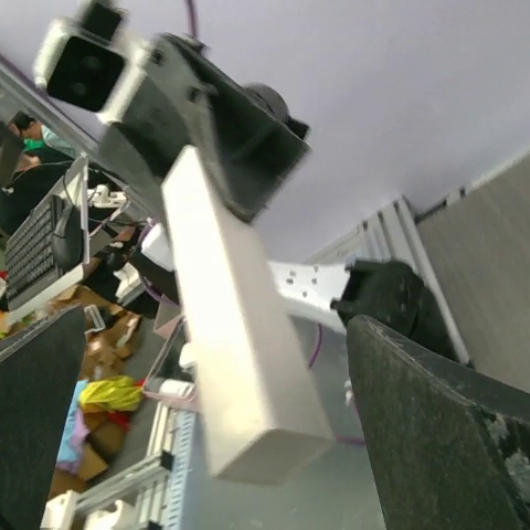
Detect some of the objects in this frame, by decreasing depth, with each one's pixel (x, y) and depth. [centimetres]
cardboard box: [101, 361]; 327.7 cm
yellow plastic bag: [119, 392]; 279.9 cm
cardboard box: [107, 437]; 270.3 cm
cardboard box: [93, 465]; 264.1 cm
black keyboard: [31, 265]; 85.2 cm
black computer mouse: [67, 239]; 70.1 cm

